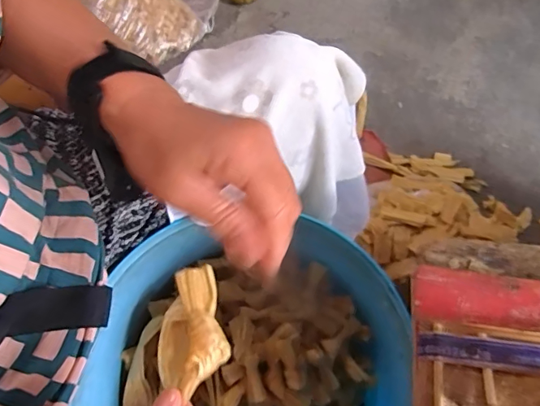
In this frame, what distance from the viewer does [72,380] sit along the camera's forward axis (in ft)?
1.148

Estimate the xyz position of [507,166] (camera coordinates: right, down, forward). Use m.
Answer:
(0.445, -0.072, 0.871)

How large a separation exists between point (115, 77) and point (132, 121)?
3.8 cm

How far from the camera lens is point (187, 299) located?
0.281 metres

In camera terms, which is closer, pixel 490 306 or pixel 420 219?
pixel 490 306

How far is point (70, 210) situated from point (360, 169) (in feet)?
0.974

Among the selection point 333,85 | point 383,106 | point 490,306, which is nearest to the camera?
point 490,306

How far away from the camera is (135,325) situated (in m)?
0.519

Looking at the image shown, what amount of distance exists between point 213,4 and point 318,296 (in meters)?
0.770

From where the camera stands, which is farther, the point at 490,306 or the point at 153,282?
the point at 153,282

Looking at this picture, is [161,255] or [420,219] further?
[420,219]

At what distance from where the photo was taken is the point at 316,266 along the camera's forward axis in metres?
0.518

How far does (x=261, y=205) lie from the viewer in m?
0.246

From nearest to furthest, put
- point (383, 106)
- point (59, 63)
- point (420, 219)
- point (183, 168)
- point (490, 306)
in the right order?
1. point (183, 168)
2. point (59, 63)
3. point (490, 306)
4. point (420, 219)
5. point (383, 106)

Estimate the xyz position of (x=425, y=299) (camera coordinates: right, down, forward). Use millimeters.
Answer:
(110, 66, 340)

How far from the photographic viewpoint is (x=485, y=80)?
93.4 cm

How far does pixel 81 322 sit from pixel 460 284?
0.917ft

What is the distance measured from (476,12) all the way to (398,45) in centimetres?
21.5

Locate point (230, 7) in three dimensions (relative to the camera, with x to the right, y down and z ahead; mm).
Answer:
(-94, -460, 1031)

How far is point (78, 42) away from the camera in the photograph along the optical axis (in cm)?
29.2

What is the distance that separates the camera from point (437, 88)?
3.034 feet

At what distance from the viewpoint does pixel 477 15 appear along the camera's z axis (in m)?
1.006

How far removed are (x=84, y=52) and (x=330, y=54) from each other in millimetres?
221
